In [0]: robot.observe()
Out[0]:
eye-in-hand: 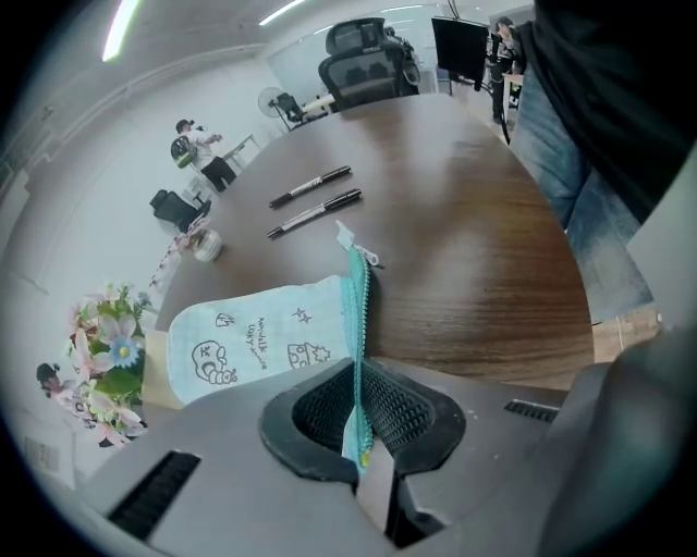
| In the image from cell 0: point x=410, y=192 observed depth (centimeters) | 17.7 |
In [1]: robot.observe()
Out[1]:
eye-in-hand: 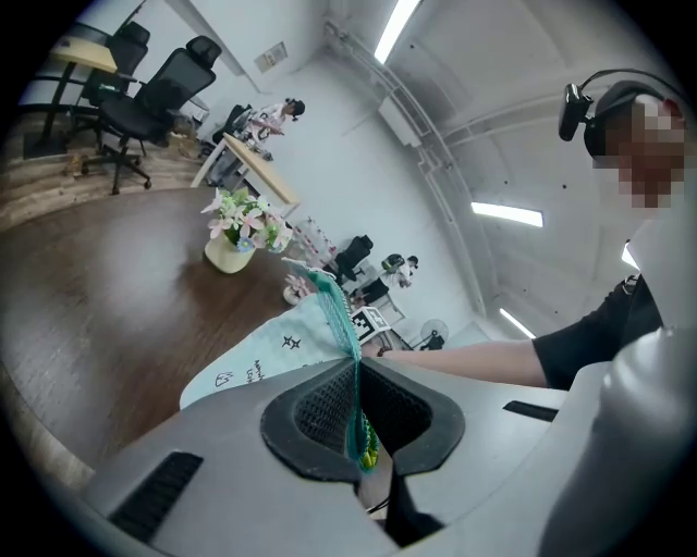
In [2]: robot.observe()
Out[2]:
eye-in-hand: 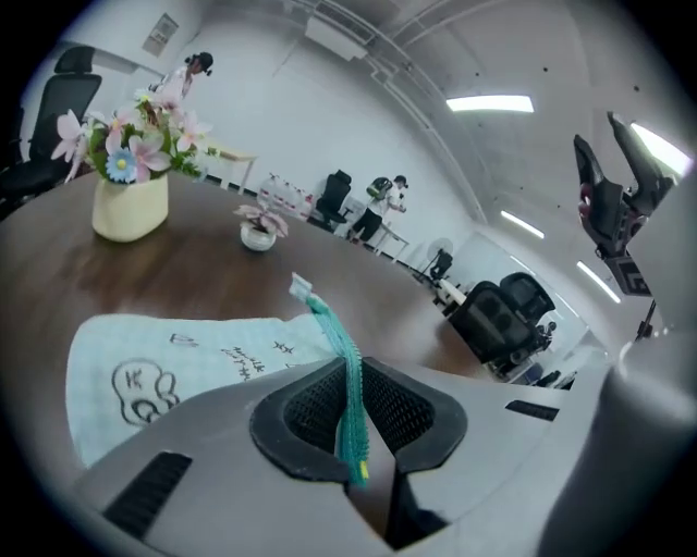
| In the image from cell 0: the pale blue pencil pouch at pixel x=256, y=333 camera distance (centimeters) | 15.1 |
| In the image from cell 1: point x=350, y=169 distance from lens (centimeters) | 295.3 |
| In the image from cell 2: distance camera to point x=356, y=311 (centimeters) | 31.1 |
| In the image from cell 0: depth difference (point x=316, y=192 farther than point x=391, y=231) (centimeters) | 7.7 |
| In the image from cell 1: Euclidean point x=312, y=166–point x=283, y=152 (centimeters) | 64.5 |
